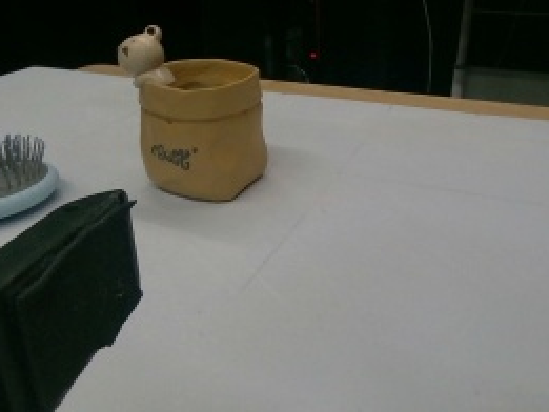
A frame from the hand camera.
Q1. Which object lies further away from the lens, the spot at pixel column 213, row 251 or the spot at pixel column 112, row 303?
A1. spot at pixel column 213, row 251

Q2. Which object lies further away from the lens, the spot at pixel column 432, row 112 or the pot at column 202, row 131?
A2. spot at pixel column 432, row 112

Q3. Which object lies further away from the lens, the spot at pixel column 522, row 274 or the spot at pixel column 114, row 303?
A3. spot at pixel column 522, row 274

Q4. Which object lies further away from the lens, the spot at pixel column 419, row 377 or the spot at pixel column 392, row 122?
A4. spot at pixel column 392, row 122

